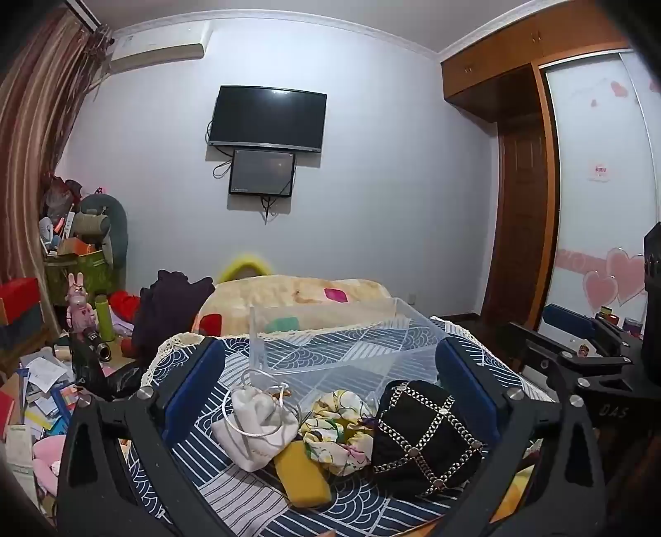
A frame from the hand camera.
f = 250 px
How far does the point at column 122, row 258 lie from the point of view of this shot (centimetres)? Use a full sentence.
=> The image puts the point at column 122, row 258 at a depth of 124.6 cm.
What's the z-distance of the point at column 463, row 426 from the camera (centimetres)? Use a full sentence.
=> The point at column 463, row 426 appears at a camera distance of 17.2 cm.
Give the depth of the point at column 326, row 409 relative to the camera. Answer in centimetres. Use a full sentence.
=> Relative to the camera, the point at column 326, row 409 sits at a depth of 22.2 cm.
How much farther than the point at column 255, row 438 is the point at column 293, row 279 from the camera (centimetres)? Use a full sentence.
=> The point at column 293, row 279 is more remote from the camera than the point at column 255, row 438 by 80.4 cm.
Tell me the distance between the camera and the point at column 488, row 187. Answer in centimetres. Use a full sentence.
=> The point at column 488, row 187 is at a depth of 207.2 cm.
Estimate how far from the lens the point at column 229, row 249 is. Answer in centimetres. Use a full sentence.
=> The point at column 229, row 249 lies at roughly 157.3 cm from the camera.
